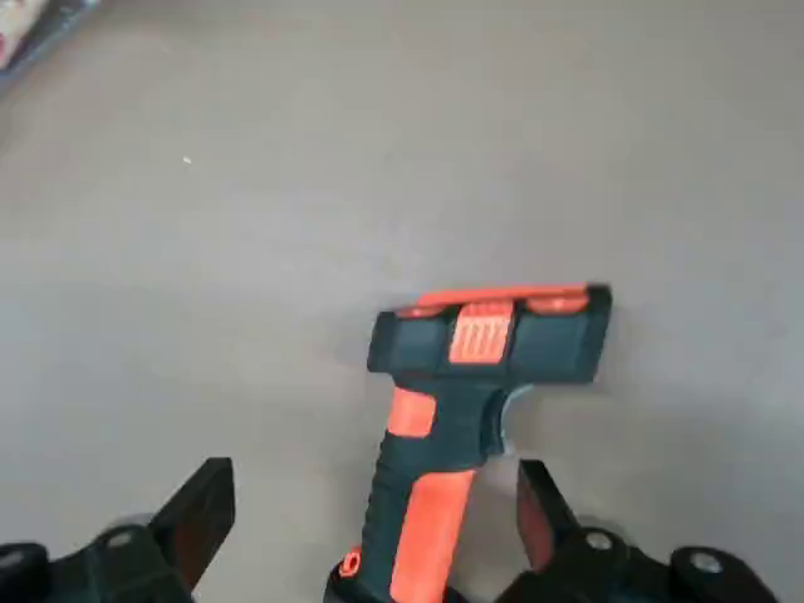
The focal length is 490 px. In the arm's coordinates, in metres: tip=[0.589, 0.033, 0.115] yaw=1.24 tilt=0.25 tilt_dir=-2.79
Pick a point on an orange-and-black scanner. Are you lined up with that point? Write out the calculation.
Orange-and-black scanner: at (461, 351)
Going straight down, the gripper lands at: (407, 434)
Offset right in the picture ≈ 0.024 m
Offset up in the picture ≈ 0.037 m
Picture right, in the arm's axes = (cos(yaw), sin(yaw)) = (cos(1.24), sin(1.24)) = (0.325, 0.946)
Picture up, in the arm's axes = (-sin(yaw), cos(yaw)) = (-0.946, 0.325)
Move = offset right * picture right + offset up * picture up = 0.024 * (0.325, 0.946) + 0.037 * (-0.946, 0.325) = (-0.027, 0.035) m
New position = tip + move = (0.589, 0.033) + (-0.027, 0.035) = (0.562, 0.068) m
Length of the move = sqrt((-0.027)^2 + 0.035^2) = 0.044 m
Lined up (within 0.02 m)? 0.044 >= 0.02, so no
